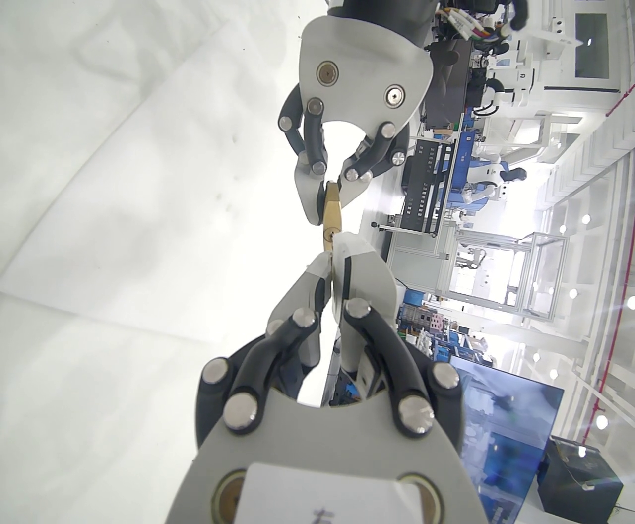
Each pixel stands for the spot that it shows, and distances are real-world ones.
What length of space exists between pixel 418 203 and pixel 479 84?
2.378 meters

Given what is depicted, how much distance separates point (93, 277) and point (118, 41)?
17.5 cm

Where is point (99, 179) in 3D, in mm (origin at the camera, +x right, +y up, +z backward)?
(-162, 53, -162)

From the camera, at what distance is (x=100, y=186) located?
0.163 m

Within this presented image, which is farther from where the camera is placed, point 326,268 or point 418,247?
point 418,247

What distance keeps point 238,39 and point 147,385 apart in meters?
0.358

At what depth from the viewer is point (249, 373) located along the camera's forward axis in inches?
2.72

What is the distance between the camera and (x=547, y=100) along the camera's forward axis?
496.6cm

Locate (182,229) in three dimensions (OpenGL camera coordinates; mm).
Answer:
(-132, 22, -223)

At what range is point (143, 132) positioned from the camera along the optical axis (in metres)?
0.179

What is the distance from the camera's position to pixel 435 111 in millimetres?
3930

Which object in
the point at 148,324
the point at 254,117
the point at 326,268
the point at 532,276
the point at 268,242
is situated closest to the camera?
the point at 326,268

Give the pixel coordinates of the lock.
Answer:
[332, 213]

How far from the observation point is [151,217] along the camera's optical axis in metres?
0.198

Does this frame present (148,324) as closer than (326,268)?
No

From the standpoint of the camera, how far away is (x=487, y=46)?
10.404 feet

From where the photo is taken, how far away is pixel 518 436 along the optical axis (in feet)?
5.280

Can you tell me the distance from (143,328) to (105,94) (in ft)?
0.628
